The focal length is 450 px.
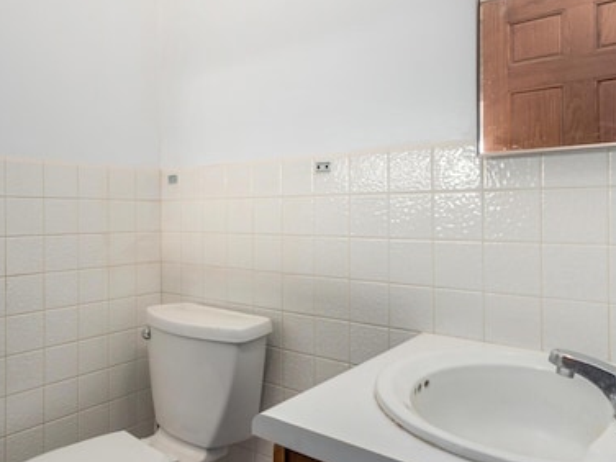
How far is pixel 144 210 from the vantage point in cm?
154

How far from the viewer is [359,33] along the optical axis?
1199mm

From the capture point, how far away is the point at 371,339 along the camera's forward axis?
118 cm

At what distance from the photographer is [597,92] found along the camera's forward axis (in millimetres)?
960

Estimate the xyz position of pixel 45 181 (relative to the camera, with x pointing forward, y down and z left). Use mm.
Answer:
(1231, -149, 784)

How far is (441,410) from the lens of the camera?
884 mm

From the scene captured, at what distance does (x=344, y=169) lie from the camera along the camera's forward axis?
3.98ft

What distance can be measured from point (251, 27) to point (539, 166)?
0.91 metres

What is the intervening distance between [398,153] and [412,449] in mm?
724

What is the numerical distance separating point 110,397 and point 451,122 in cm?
132

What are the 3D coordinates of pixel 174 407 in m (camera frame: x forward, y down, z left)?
(1.28, 0.51, 0.39)

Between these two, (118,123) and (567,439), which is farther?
(118,123)

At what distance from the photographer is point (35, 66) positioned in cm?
122

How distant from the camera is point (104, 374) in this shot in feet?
4.63

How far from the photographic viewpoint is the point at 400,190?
3.72 feet

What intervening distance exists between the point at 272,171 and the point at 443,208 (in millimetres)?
499

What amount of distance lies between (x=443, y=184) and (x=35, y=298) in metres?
1.15

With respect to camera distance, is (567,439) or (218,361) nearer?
(567,439)

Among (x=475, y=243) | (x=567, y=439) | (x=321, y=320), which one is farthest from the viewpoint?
(x=321, y=320)

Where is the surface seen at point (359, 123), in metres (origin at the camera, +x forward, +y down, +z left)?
(1.20, -0.28, -0.13)

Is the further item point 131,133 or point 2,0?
point 131,133

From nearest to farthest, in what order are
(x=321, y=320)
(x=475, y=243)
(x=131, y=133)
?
(x=475, y=243) < (x=321, y=320) < (x=131, y=133)

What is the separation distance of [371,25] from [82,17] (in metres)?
0.92
